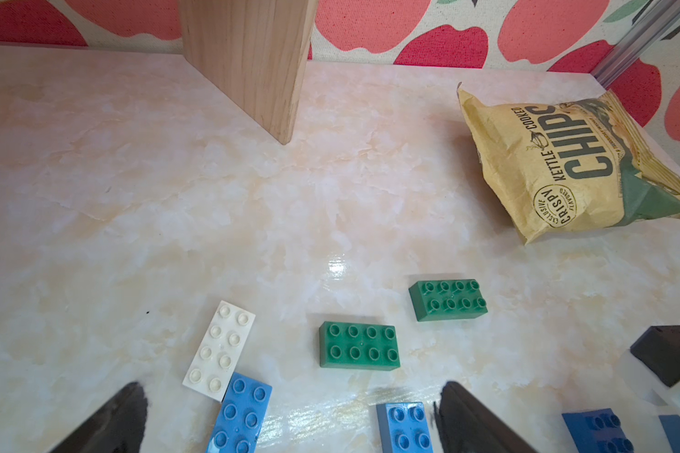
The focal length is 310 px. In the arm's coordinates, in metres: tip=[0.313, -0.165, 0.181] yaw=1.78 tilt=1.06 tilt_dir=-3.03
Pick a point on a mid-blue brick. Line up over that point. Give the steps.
Mid-blue brick: at (236, 433)
Spot straight below the gripper: (261, 421)
Offset right in the picture ≈ -0.017 m
Offset up in the picture ≈ -0.007 m
Picture right, in the arm's axes = (cos(yaw), sin(yaw)) = (cos(1.78), sin(1.78)) = (-0.208, 0.978)
Picture up, in the arm's axes = (-sin(yaw), cos(yaw)) = (-0.978, -0.208)
Move = offset right * picture right + offset up * picture up = -0.017 * (-0.208, 0.978) + (-0.007) * (-0.978, -0.208) = (0.010, -0.015) m
Goal = tip + move = (0.313, -0.165) + (0.010, -0.015) = (0.323, -0.180) m
Length of the move = sqrt(0.010^2 + (-0.015)^2) = 0.018 m
Lined up before the move (within 0.02 m)? 0.018 < 0.02, so yes
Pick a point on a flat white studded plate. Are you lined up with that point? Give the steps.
Flat white studded plate: at (219, 349)
Spot straight below the gripper: (261, 421)
Offset right in the picture ≈ -0.035 m
Offset up in the picture ≈ 0.044 m
Picture right, in the arm's axes = (cos(yaw), sin(yaw)) = (cos(1.78), sin(1.78)) = (-0.208, 0.978)
Picture up, in the arm's axes = (-sin(yaw), cos(yaw)) = (-0.978, -0.208)
Move = offset right * picture right + offset up * picture up = -0.035 * (-0.208, 0.978) + 0.044 * (-0.978, -0.208) = (-0.036, -0.043) m
Goal = tip + move = (0.313, -0.165) + (-0.036, -0.043) = (0.277, -0.208) m
Length of the move = sqrt((-0.036)^2 + (-0.043)^2) = 0.056 m
Lined up (within 0.02 m)? 0.056 >= 0.02, so no
